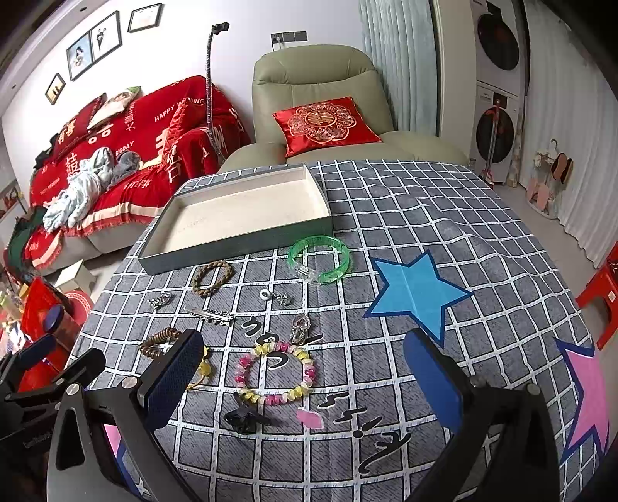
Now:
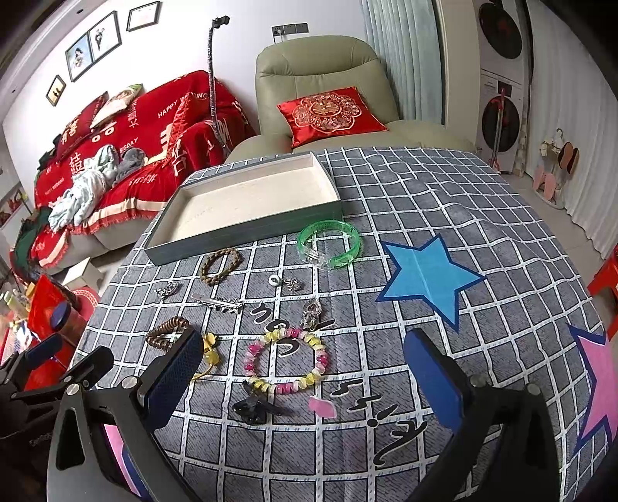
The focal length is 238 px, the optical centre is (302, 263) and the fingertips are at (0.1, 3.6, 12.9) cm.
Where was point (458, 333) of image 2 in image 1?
[443, 349]
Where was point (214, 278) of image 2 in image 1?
[206, 291]
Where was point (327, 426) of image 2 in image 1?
[314, 436]
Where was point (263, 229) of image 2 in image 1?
[255, 242]
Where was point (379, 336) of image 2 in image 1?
[365, 351]
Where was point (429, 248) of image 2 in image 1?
[417, 264]
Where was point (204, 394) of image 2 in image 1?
[197, 403]
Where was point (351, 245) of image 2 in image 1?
[341, 261]
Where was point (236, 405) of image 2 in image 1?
[227, 415]
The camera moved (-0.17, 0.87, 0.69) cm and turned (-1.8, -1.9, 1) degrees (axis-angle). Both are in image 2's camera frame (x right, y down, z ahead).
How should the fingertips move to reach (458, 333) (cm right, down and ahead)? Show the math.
Same point in image 1: (443, 349)
Lens distortion: too large to triangulate
Estimated depth ≈ 17.9 cm
Right of the camera ≈ 14.5 cm
Down from the camera ≈ 6.5 cm
From the fingertips = (right, down, depth) - fingertips = (14.5, 6.5, 17.9) - (0.1, 3.6, 12.9) = (14.4, 2.9, 5.0) cm
Would closing now pinch that exact spot? no
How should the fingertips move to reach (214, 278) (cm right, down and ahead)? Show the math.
Same point in image 1: (206, 291)
Lens distortion: small
Corrected for the turn = (206, 291) rotated by (1.8, 1.9, -1) degrees = (216, 285)
Shift in y = 285 - 278 = 7 px, too small to triangulate
Estimated depth ≈ 26.7 cm
Right of the camera ≈ -10.4 cm
Down from the camera ≈ 1.8 cm
From the fingertips = (right, down, depth) - fingertips = (-10.4, 1.8, 26.7) - (0.1, 3.6, 12.9) = (-10.5, -1.8, 13.8) cm
Would closing now pinch that exact spot? no
